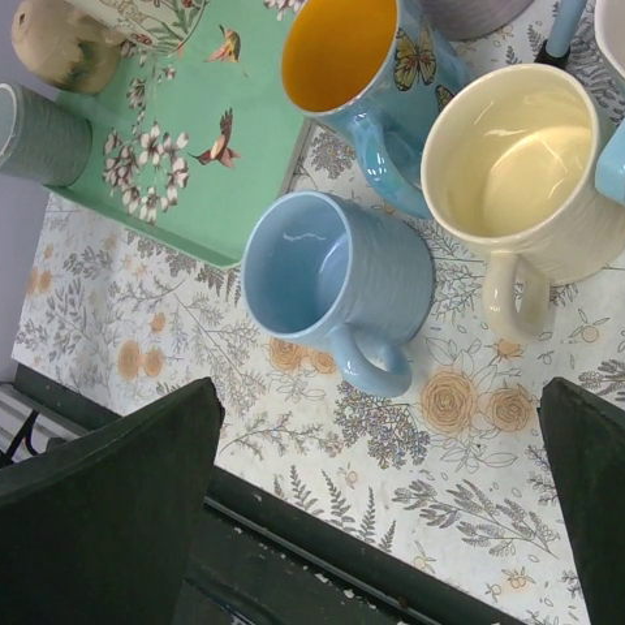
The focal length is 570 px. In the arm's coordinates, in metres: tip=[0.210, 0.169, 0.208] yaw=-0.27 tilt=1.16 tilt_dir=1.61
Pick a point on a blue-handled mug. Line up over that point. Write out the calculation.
Blue-handled mug: pixel (362, 52)
Going straight down, the gripper lands at: (589, 406)
Error right in the picture ≈ -0.103 m
Error up in the picture ≈ 0.218 m
Picture right, in the arm's axes = (cos(yaw), sin(yaw)) = (cos(-0.27), sin(-0.27)) = (0.964, -0.267)
Picture up, in the arm's axes = (-sin(yaw), cos(yaw)) = (0.267, 0.964)
Move = error right * picture right + error up * picture up = -0.103 * (0.964, -0.267) + 0.218 * (0.267, 0.964) = (-0.041, 0.238) m
Goal = tip + move = (0.210, 0.169) + (-0.041, 0.238) = (0.169, 0.407) m
Length of the move = sqrt((-0.041)^2 + 0.238^2) = 0.242 m
Lined up to begin with (within 0.02 m)? 0.242 >= 0.02, so no
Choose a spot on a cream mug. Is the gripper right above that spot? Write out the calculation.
Cream mug: pixel (520, 133)
Going straight down, the gripper lands at: (589, 406)
Error right in the picture ≈ -0.023 m
Error up in the picture ≈ 0.163 m
Picture right, in the arm's axes = (cos(yaw), sin(yaw)) = (cos(-0.27), sin(-0.27)) = (0.964, -0.267)
Picture up, in the arm's axes = (-sin(yaw), cos(yaw)) = (0.267, 0.964)
Move = error right * picture right + error up * picture up = -0.023 * (0.964, -0.267) + 0.163 * (0.267, 0.964) = (0.021, 0.163) m
Goal = tip + move = (0.210, 0.169) + (0.021, 0.163) = (0.231, 0.332) m
Length of the move = sqrt(0.021^2 + 0.163^2) = 0.164 m
Lined up (within 0.02 m)? 0.164 >= 0.02, so no
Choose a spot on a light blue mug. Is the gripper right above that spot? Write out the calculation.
Light blue mug: pixel (354, 305)
Going straight down, the gripper lands at: (589, 406)
Error right in the picture ≈ -0.107 m
Error up in the picture ≈ 0.057 m
Picture right, in the arm's axes = (cos(yaw), sin(yaw)) = (cos(-0.27), sin(-0.27)) = (0.964, -0.267)
Picture up, in the arm's axes = (-sin(yaw), cos(yaw)) = (0.267, 0.964)
Move = error right * picture right + error up * picture up = -0.107 * (0.964, -0.267) + 0.057 * (0.267, 0.964) = (-0.088, 0.084) m
Goal = tip + move = (0.210, 0.169) + (-0.088, 0.084) = (0.122, 0.253) m
Length of the move = sqrt((-0.088)^2 + 0.084^2) = 0.122 m
Lined up (within 0.02 m)? 0.122 >= 0.02, so no
